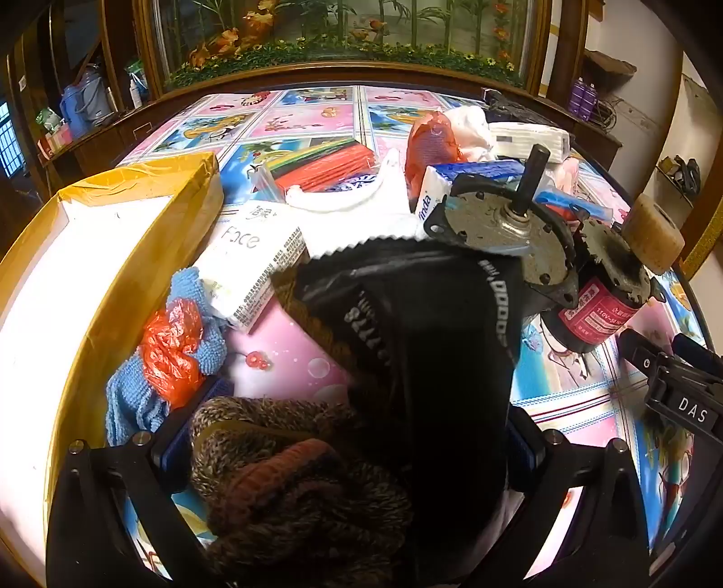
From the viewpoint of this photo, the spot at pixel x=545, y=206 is 10 centimetres away.
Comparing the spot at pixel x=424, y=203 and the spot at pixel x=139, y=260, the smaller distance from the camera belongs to the spot at pixel x=139, y=260.
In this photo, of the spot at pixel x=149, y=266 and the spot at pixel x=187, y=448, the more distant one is the spot at pixel x=149, y=266.
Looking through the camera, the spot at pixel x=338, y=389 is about 11 centimetres away.
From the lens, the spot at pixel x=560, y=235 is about 9 centimetres away.
